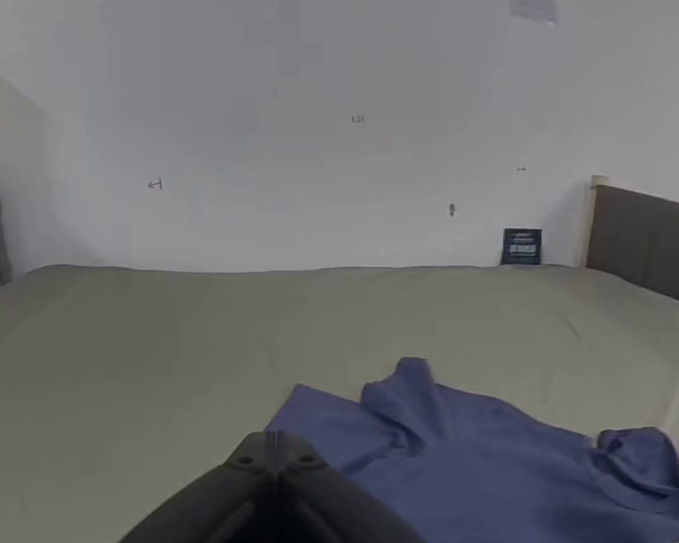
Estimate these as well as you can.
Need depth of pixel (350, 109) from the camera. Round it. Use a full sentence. From the viewpoint of this photo, pixel (350, 109) is 118 cm away.
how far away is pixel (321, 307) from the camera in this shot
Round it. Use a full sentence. As far as I can tell, pixel (321, 307) is 92 cm from the camera.
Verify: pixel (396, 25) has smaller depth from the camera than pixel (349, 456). No.
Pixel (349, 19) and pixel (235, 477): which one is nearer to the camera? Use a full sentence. Of pixel (349, 19) and pixel (235, 477), the shallower in depth is pixel (235, 477).
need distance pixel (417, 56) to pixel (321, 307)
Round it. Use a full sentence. Measured in 3D, the distance from pixel (417, 56) to pixel (321, 307) is 86 cm.
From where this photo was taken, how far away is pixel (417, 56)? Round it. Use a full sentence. Looking through the camera, pixel (417, 56) is about 116 cm away.
